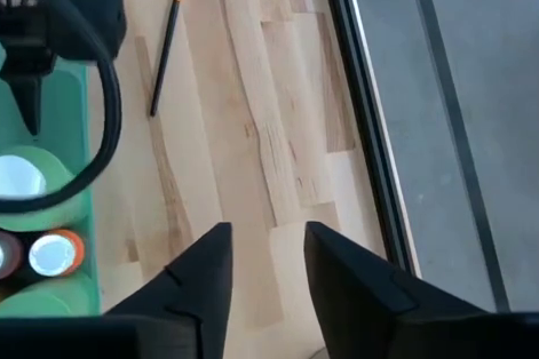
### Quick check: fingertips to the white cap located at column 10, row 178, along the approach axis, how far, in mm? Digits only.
77

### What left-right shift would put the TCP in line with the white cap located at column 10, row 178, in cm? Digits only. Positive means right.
-12.6

